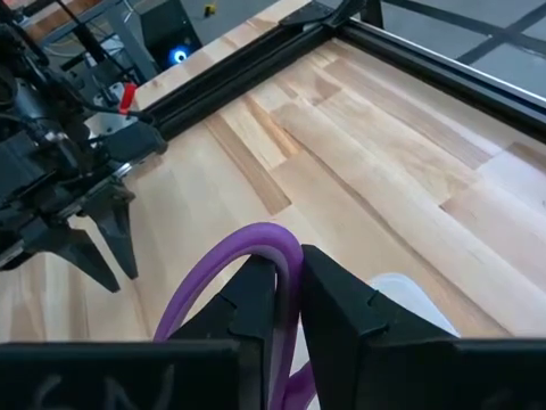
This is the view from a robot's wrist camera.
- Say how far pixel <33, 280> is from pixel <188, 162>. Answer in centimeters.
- 21.5 cm
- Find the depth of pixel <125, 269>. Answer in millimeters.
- 304 mm
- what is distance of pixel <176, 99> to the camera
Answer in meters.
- 0.494 m
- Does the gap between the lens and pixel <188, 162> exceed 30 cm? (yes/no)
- yes
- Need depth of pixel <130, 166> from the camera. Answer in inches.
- 12.3 in
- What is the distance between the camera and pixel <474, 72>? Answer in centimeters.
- 34.1 cm
